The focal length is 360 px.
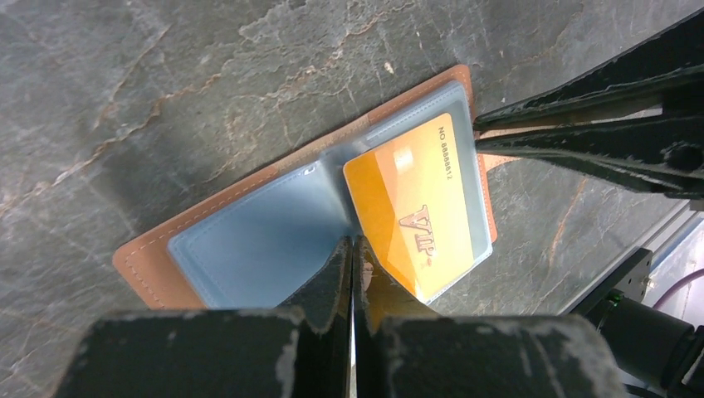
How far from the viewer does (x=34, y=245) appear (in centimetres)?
9.8

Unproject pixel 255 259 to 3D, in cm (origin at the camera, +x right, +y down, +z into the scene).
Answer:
(-3.8, 2.2, 13.3)

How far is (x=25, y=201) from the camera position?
95 millimetres

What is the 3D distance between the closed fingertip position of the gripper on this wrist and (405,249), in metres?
0.027

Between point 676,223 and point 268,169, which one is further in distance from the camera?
point 676,223

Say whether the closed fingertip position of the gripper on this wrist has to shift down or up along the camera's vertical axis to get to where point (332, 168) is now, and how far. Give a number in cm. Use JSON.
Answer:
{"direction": "up", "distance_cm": 3.1}

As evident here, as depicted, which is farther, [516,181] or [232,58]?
[516,181]

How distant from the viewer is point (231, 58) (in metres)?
0.114

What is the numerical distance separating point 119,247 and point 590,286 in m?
0.368

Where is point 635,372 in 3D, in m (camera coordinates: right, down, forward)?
(0.233, 0.145, 0.298)

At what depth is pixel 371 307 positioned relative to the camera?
0.257 feet

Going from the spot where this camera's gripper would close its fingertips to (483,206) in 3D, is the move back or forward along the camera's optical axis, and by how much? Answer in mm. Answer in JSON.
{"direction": "forward", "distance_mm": 35}

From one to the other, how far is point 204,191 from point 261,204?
2.0 centimetres

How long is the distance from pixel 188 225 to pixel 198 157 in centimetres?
2.3

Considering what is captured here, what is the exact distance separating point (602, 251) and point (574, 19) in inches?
8.35

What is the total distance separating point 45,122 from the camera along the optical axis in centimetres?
9.3

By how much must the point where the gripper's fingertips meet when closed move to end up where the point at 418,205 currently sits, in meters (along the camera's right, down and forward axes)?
(0.029, -0.016, 0.010)

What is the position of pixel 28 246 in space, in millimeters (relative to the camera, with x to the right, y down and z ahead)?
(-91, 13, 98)

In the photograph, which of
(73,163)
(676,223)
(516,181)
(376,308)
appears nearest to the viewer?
(376,308)

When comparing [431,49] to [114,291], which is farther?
[431,49]

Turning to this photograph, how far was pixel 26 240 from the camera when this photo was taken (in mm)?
97

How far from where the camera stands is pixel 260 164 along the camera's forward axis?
0.128m

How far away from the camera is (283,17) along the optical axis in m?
0.119

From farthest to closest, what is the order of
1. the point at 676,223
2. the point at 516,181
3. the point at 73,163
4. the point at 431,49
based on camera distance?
1. the point at 676,223
2. the point at 516,181
3. the point at 431,49
4. the point at 73,163

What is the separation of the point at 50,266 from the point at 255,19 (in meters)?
0.096

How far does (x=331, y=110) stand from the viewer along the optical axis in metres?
0.138
